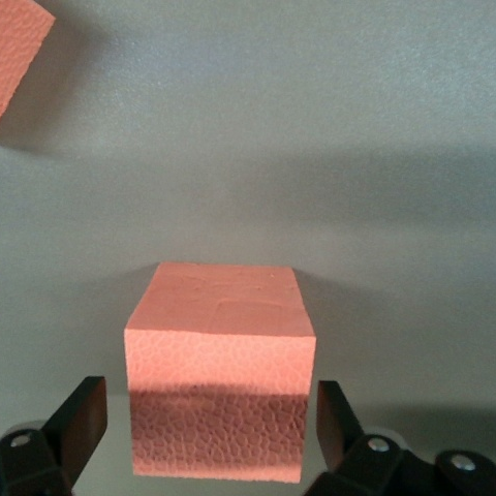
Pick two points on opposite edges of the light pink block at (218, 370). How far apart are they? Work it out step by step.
Real size ~ 5.8 cm
Edge pixels: (128, 367), (311, 375)
Size in pixels = sqrt((311 - 128)**2 + (375 - 367)**2) = 183 px
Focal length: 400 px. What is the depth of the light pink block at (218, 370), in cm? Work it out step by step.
Distance from the camera = focal length * real size / size in pixels = 400 * 5.8 / 183 = 12.7 cm
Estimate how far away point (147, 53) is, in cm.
15.5
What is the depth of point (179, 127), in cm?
16.3
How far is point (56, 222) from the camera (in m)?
0.177
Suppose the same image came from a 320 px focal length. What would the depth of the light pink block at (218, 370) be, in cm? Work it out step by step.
Distance from the camera = focal length * real size / size in pixels = 320 * 5.8 / 183 = 10.1 cm
